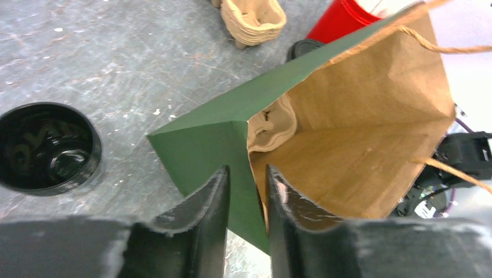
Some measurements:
Would the gripper have to move left or right to meet the green paper bag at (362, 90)? Answer: Right, judging by the image.
Give me the fingertip distance to the black cup at (50, 141). Answer: The gap is 10.8 in.
Ignoring left-right and up-down, how far ahead of the fingers along the tool axis is the green paper bag? Answer: Roughly 5.8 in.
